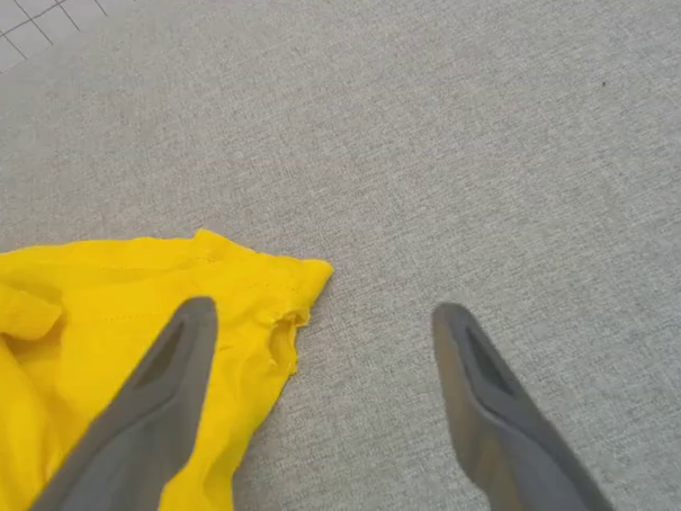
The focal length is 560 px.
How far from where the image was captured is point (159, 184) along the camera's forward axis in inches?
10.14

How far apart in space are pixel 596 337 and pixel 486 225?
0.175 ft

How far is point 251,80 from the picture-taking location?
0.920 ft

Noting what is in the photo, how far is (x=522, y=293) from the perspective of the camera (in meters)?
0.193

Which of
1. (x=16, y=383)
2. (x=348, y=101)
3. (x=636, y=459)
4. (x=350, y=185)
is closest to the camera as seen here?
(x=636, y=459)

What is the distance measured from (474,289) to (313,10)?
187 mm

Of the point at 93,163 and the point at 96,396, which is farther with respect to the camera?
the point at 93,163

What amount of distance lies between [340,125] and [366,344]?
0.104m

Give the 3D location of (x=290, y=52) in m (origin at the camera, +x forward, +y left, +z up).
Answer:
(0.284, 0.025, 0.104)

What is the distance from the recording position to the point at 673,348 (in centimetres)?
17.5

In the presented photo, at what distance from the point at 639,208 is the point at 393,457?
0.397ft

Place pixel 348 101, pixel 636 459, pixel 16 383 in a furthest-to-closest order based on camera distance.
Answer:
pixel 348 101 → pixel 16 383 → pixel 636 459

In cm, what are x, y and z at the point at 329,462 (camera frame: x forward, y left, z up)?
(17.9, 0.3, -6.7)

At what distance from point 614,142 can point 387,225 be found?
9.0cm

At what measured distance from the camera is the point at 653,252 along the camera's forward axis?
7.51 inches

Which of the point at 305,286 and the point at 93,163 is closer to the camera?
the point at 305,286

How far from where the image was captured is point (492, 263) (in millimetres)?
200

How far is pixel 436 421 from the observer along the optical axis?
0.586ft

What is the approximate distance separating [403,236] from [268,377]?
7.3 centimetres

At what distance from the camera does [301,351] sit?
0.199 m

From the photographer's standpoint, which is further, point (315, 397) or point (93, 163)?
point (93, 163)

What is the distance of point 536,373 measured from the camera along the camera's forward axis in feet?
0.590

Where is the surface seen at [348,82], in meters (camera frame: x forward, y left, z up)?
(0.261, -0.004, 0.081)
